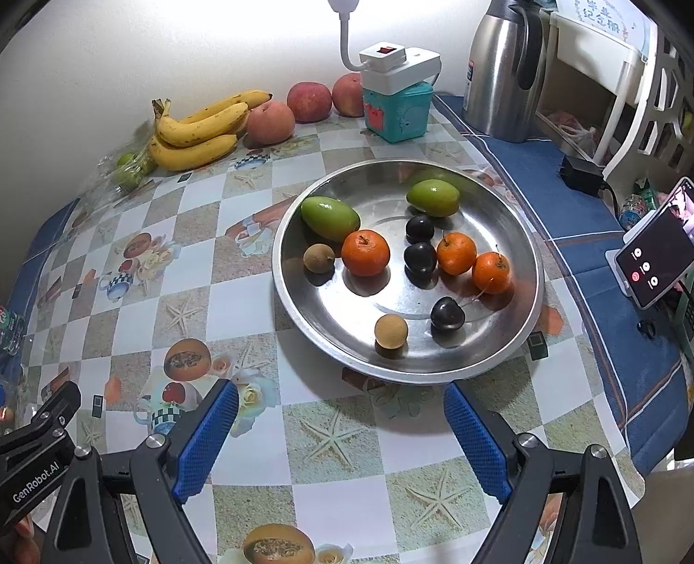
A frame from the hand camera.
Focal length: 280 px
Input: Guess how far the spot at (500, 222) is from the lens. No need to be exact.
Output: approx. 0.25 metres
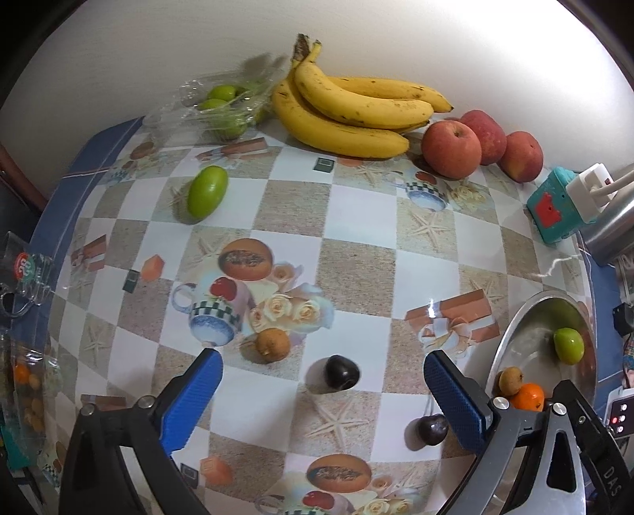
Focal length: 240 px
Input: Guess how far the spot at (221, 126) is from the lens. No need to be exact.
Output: approx. 0.24 metres
